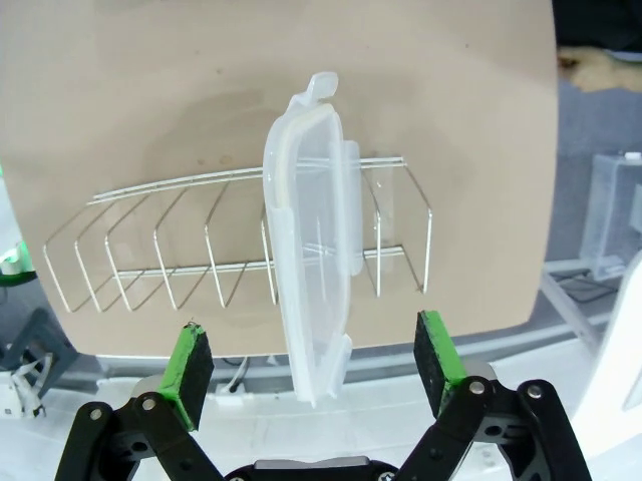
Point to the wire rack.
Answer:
[151,263]

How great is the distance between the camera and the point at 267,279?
0.355 metres

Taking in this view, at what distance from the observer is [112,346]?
40.2 cm

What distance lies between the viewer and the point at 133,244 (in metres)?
0.340

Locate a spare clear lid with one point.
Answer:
[312, 252]

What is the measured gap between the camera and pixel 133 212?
1.072ft

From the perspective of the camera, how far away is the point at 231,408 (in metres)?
1.515

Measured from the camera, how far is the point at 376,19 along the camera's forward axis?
0.255m

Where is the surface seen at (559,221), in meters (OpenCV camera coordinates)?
(0.953, -0.103, 1.272)

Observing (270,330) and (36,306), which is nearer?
(270,330)

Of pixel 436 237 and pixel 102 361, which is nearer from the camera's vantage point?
pixel 436 237

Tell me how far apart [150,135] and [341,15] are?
19.7 cm

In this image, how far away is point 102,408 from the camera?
8.4cm

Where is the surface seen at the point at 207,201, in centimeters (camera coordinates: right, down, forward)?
(-10.9, -4.2, 32.3)

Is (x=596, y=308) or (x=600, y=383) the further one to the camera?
(x=596, y=308)

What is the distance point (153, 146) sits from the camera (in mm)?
300

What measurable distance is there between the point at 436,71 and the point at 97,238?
0.371 meters

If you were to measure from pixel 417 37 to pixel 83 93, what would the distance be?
0.310 m

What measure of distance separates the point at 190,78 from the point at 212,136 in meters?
0.056
